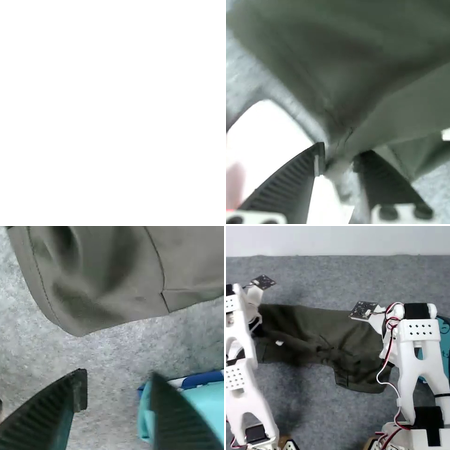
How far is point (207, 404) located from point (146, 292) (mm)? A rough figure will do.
Looks like 92 mm.
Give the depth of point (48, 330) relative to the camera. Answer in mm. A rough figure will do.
The camera is 217 mm from point (48, 330).
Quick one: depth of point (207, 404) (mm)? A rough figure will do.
Estimated at 194 mm.
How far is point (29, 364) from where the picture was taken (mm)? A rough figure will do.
Depth: 233 mm.
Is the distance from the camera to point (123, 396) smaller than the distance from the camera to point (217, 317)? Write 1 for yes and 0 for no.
0
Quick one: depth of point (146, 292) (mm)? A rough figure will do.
I'd estimate 200 mm.
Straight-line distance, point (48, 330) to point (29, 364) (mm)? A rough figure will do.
It comes to 39 mm.
